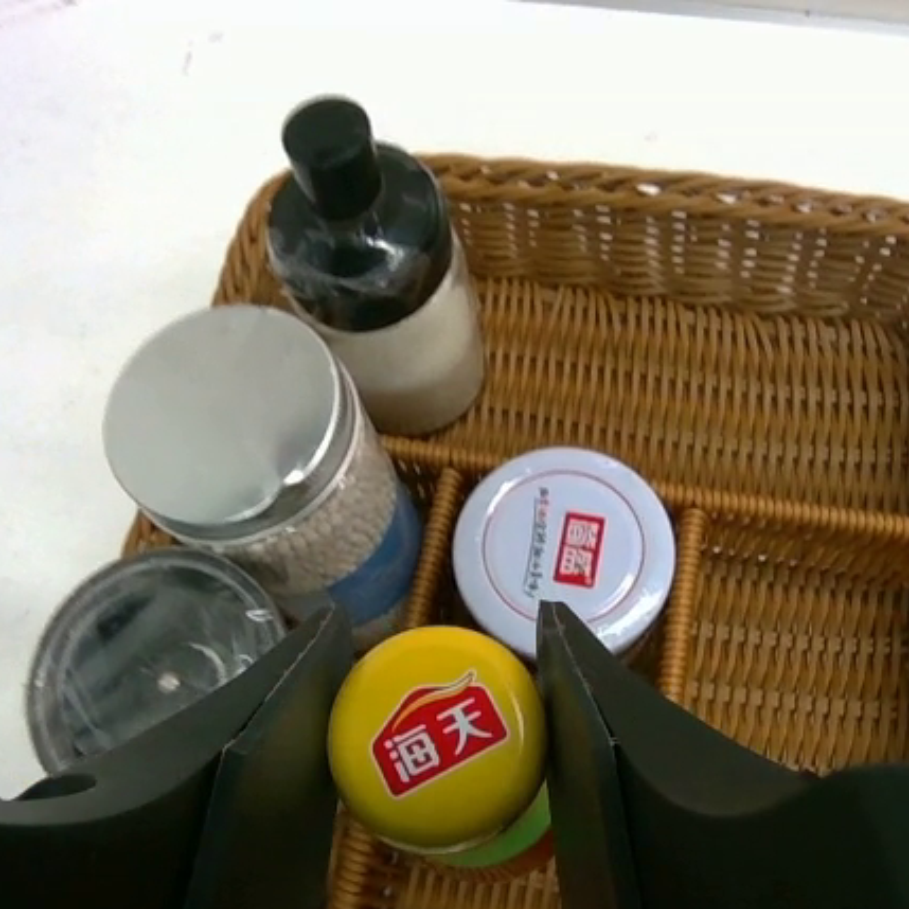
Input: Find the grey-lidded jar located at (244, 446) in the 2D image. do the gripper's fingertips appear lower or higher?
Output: Lower
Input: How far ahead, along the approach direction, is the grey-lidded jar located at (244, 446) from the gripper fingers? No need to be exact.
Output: ~2 in
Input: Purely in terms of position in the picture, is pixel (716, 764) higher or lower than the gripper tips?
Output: Lower
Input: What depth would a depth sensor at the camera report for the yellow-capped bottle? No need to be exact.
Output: ~5 in
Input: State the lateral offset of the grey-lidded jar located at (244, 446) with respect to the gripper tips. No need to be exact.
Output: Left 2 in
